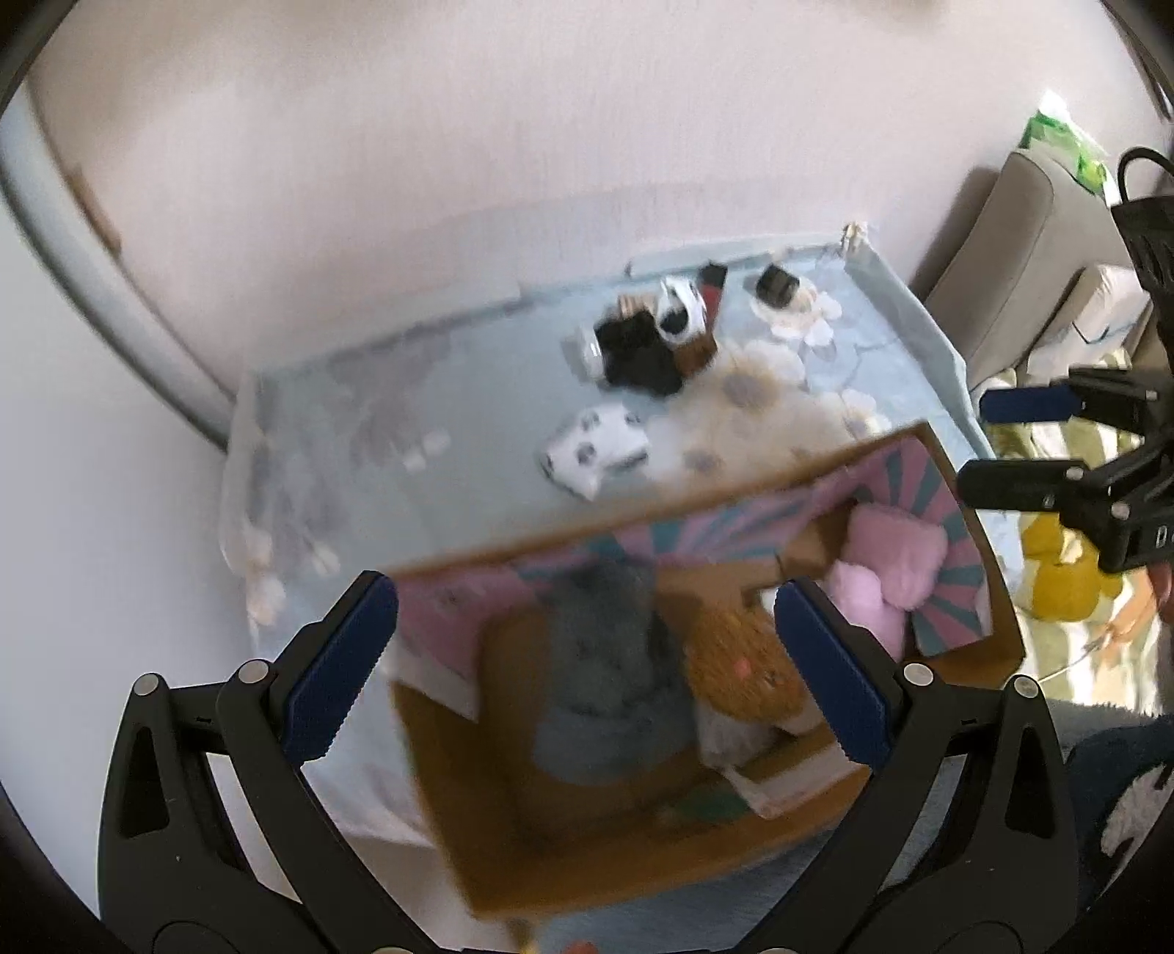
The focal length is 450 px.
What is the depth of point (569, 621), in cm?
23.7
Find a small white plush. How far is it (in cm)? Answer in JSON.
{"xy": [605, 439], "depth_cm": 33.8}
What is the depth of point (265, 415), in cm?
37.8
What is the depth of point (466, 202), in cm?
27.0
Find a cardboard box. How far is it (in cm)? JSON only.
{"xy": [527, 842], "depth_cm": 21.2}
